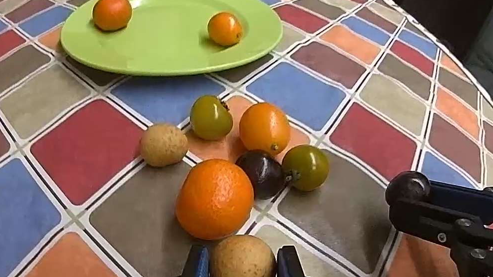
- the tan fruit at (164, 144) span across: 2.7 centimeters
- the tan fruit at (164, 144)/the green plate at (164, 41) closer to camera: The tan fruit
